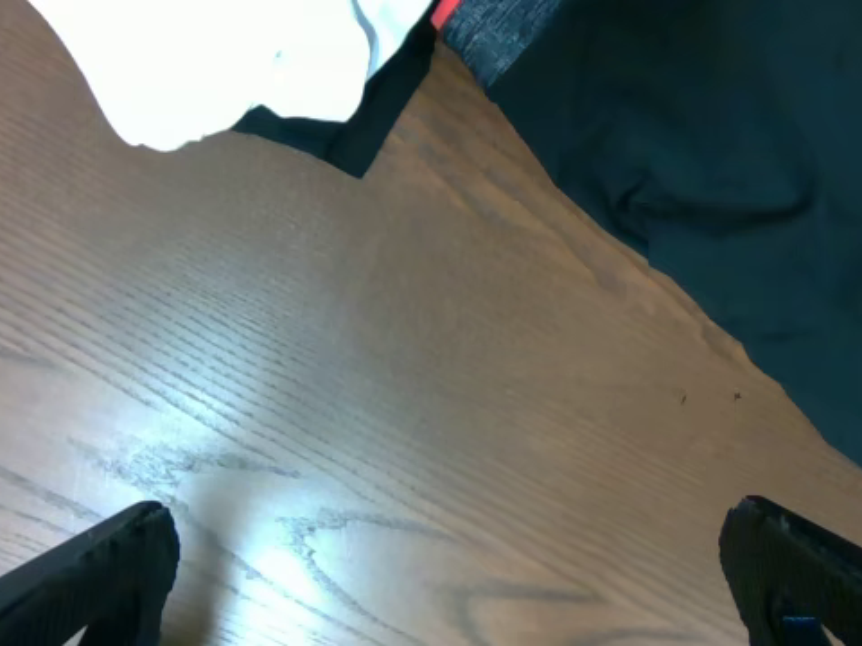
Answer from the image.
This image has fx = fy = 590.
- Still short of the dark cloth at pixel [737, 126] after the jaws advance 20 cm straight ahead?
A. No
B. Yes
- B. Yes
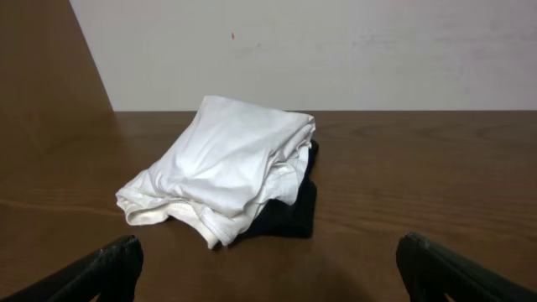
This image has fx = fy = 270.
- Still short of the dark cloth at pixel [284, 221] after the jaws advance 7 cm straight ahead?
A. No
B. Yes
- B. Yes
